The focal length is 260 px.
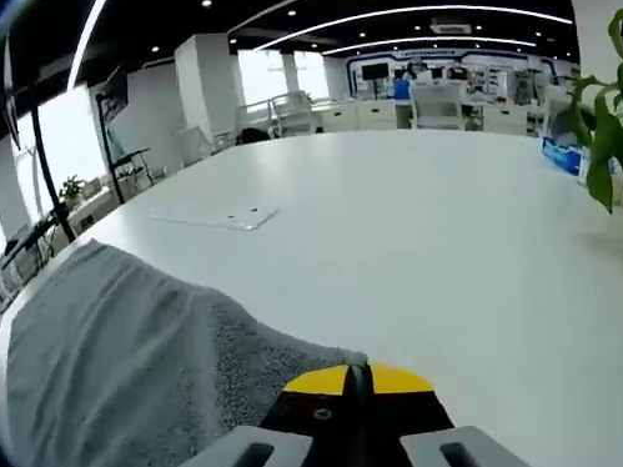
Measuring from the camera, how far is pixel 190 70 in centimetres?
361.7

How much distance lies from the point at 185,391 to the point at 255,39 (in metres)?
6.400

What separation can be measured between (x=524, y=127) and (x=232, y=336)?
2483 millimetres

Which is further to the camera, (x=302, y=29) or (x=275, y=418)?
(x=302, y=29)

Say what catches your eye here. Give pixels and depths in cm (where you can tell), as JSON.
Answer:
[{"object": "towel", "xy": [125, 368]}, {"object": "flat white sheet", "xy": [217, 217], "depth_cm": 33.8}]

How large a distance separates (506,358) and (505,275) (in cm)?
6.7

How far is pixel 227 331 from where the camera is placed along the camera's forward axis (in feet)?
0.469

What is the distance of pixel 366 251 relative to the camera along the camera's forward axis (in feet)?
0.652

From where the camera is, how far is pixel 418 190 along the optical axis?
0.276 metres

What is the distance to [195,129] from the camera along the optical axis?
315.7 cm

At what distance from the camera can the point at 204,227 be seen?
1.047 feet

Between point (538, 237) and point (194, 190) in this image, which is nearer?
point (538, 237)

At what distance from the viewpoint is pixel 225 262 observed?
0.763ft

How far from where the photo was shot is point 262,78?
5121 mm

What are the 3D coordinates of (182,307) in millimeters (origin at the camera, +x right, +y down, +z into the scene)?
(-96, 52, 174)

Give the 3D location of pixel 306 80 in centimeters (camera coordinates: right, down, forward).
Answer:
(-24.2, -372.4, 572.8)

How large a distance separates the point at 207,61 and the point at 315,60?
3.287 metres

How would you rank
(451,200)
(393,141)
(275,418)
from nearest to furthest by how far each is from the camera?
(275,418) → (451,200) → (393,141)
